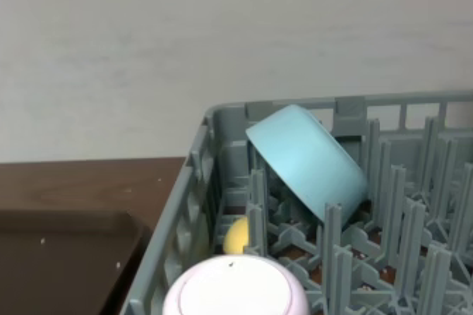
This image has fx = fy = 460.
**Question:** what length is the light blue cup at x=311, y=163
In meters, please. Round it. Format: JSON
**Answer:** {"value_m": 0.10}

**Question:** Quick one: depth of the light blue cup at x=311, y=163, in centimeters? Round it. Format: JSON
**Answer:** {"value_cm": 35}

